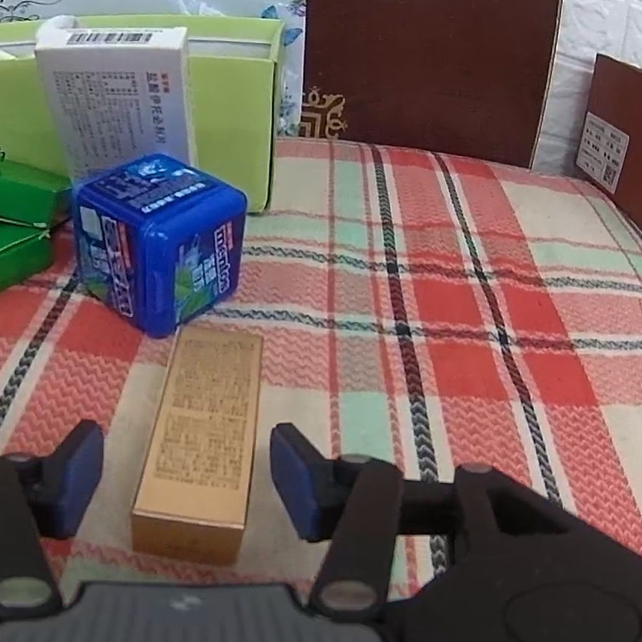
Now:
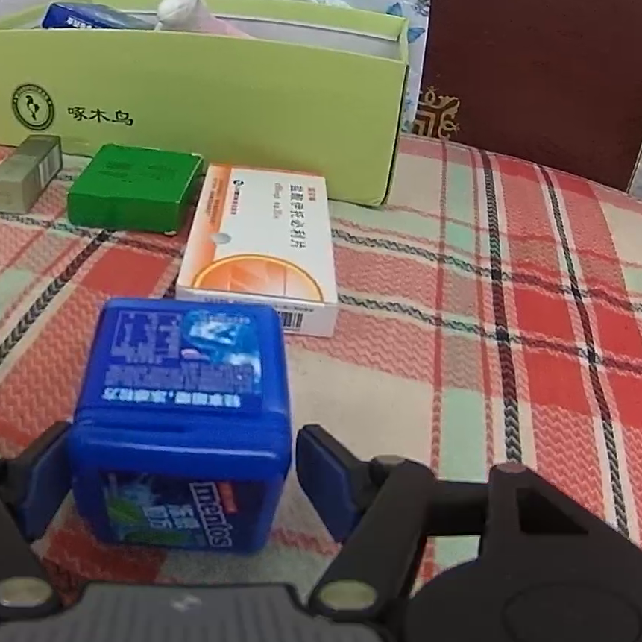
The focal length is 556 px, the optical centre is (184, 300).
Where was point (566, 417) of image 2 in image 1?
[480, 406]
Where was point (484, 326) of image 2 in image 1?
[382, 323]
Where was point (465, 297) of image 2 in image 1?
[360, 295]
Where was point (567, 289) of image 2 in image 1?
[471, 273]
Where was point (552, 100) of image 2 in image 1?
[441, 85]
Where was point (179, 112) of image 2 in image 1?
[48, 140]
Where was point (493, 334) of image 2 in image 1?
[392, 330]
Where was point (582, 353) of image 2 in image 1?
[493, 336]
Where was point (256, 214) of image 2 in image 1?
hidden
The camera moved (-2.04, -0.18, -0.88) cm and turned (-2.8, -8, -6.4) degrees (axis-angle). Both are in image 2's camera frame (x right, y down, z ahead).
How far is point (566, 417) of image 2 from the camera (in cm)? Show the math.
Same point in image 1: (480, 406)
Lens distortion: too large to triangulate
Depth by eye ≈ 18.7 cm
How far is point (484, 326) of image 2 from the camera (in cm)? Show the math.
Same point in image 1: (382, 323)
Lens distortion: too large to triangulate
Depth by eye ≈ 23.2 cm
